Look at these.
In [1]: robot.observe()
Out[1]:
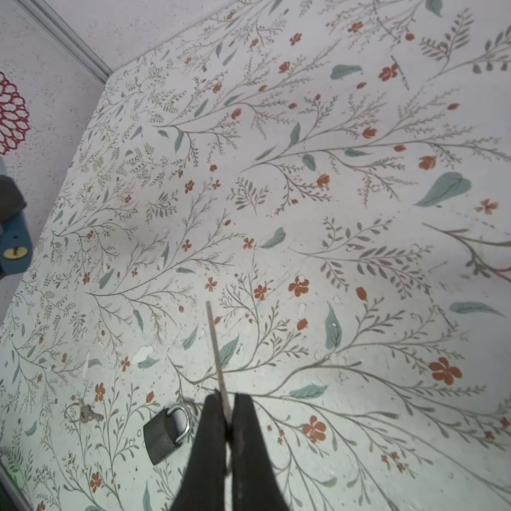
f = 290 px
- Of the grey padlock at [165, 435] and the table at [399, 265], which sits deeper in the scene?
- The grey padlock is further away.
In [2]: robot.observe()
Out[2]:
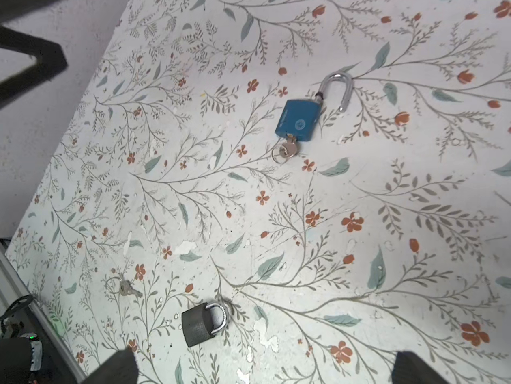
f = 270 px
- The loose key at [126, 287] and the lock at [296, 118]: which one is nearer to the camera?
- It looks like the lock is nearer.
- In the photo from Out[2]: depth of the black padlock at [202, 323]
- The black padlock at [202, 323] sits about 25.8 cm away.
